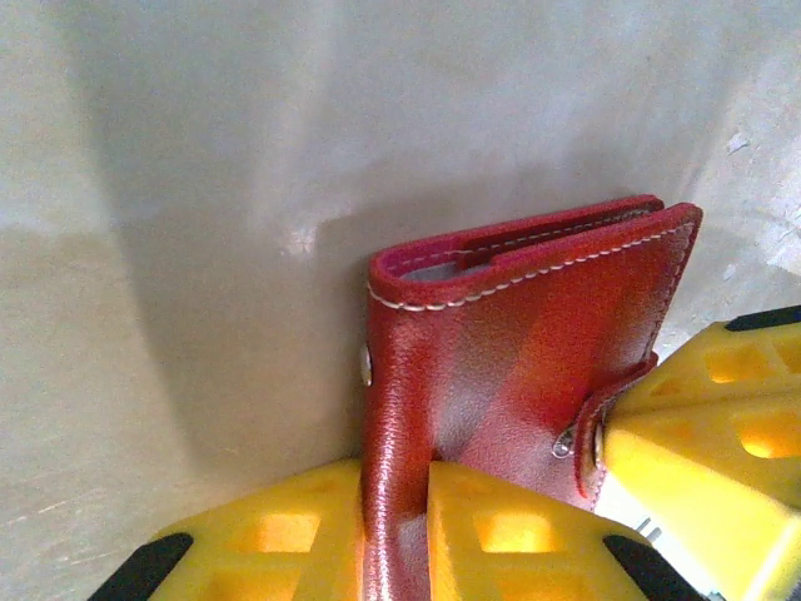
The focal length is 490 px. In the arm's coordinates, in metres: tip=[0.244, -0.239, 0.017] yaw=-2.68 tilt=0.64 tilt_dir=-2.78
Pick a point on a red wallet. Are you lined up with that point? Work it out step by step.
Red wallet: at (510, 331)
Where the gripper would land, going straight down: (396, 484)
Offset right in the picture ~ 0.015 m
Offset up in the picture ~ 0.034 m
Picture right, in the arm's axes = (cos(yaw), sin(yaw)) = (cos(-2.68), sin(-2.68)) = (-0.895, -0.445)
Picture up, in the arm's axes = (-sin(yaw), cos(yaw)) = (0.445, -0.895)
Move = offset right * picture right + offset up * picture up = 0.015 * (-0.895, -0.445) + 0.034 * (0.445, -0.895) = (0.002, -0.037) m
Target = tip + move = (0.244, -0.239) + (0.002, -0.037) = (0.246, -0.276) m
Length of the move = sqrt(0.002**2 + (-0.037)**2) = 0.037 m
Lined up (within 0.02 m)? 0.037 >= 0.02, so no
